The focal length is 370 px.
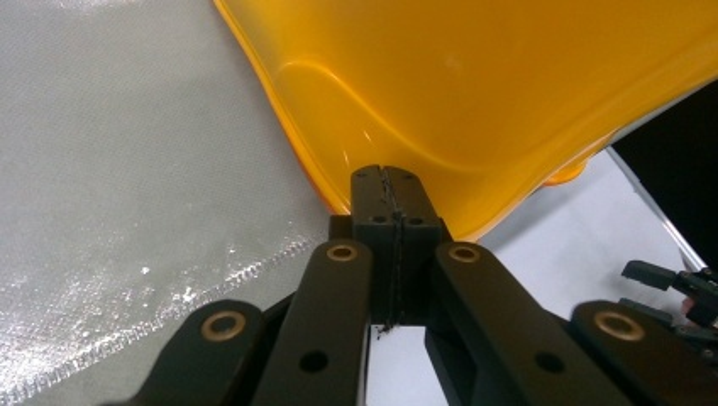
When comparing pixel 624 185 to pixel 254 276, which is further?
pixel 624 185

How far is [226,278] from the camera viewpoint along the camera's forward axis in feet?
0.957

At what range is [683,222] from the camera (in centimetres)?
47.2

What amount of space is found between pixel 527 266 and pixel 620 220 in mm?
163

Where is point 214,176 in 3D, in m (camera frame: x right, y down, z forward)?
(-0.125, -0.023, 0.316)

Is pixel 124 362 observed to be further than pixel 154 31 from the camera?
No

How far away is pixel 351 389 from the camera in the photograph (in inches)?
1.85

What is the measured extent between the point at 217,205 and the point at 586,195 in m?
0.416

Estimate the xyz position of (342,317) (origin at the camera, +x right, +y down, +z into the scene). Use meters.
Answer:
(-0.003, 0.019, 0.060)

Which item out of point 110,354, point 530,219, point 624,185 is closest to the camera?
point 110,354

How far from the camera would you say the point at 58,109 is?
0.298 m

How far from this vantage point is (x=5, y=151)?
27.8 cm

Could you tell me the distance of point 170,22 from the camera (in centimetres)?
35.2

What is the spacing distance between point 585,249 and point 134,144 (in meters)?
0.466

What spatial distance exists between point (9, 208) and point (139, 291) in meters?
0.111

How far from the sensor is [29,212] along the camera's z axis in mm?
269

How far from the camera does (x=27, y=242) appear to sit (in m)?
0.263

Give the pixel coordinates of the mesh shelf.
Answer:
(127, 170)
